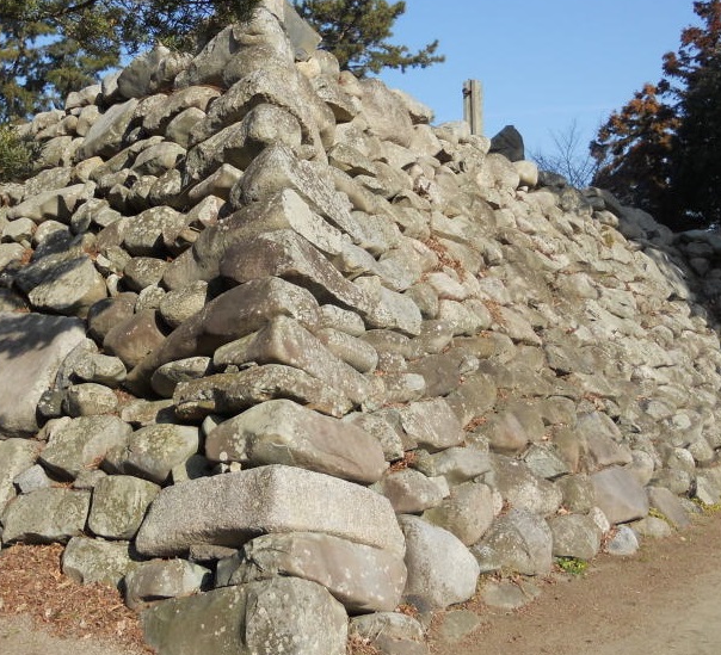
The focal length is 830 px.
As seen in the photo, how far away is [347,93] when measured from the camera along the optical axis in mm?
9847

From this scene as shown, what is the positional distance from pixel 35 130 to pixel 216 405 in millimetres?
7150

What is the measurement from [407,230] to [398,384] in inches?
104

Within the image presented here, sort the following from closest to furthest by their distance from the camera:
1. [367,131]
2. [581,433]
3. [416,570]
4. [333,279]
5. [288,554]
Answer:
[288,554], [416,570], [333,279], [581,433], [367,131]

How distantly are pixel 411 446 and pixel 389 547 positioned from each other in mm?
1089

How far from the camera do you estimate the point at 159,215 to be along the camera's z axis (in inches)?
288

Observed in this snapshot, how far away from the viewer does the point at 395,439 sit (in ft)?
19.0

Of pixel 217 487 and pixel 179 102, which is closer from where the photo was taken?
pixel 217 487

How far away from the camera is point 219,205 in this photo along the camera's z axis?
6.93 m

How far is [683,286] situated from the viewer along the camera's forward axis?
13.0m

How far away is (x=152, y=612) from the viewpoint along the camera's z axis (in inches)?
183

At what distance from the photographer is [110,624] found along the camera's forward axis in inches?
185

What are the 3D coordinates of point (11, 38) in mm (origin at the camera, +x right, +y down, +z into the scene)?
(-8166, -6757, 19518)

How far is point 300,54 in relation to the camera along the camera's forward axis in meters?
9.28

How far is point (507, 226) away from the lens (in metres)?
10.5

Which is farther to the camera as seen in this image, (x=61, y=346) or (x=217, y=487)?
(x=61, y=346)

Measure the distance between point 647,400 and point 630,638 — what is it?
4.58 metres

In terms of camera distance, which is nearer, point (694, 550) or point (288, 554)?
point (288, 554)

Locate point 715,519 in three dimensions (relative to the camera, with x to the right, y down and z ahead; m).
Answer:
(3.58, 1.94, 8.32)

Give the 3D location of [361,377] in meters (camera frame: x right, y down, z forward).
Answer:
(0.00, 0.36, 5.93)

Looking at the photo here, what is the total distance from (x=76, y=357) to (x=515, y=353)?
405cm

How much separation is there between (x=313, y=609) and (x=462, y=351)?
3579 millimetres

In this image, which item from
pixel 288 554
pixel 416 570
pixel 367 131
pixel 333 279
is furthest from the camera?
pixel 367 131
